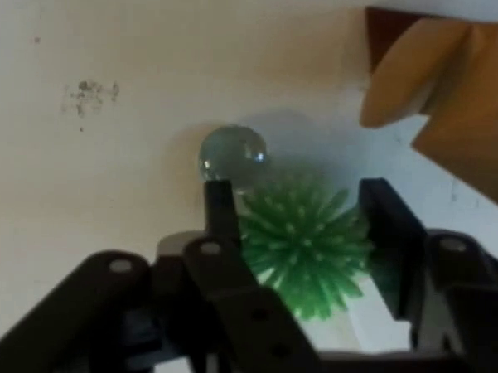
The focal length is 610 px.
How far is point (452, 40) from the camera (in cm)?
12.4
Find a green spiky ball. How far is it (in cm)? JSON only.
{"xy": [306, 245], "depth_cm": 15.6}
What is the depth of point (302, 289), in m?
0.157
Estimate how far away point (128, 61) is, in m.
0.164
